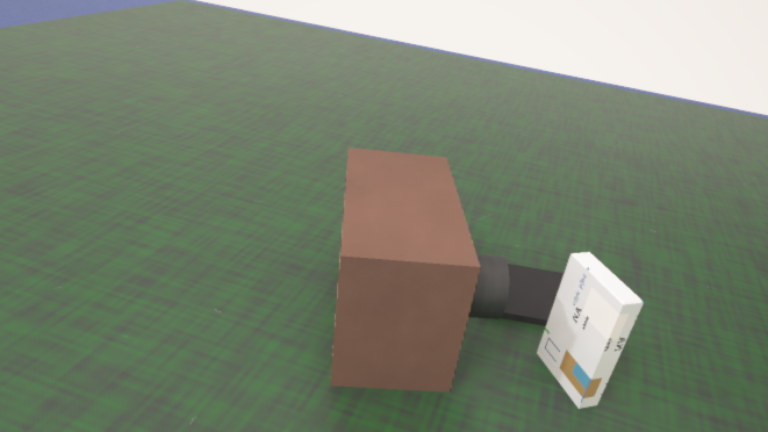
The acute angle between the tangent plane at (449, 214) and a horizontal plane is 0°.
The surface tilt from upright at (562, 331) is 0°.
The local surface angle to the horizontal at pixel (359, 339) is 90°.
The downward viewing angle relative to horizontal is 28°.
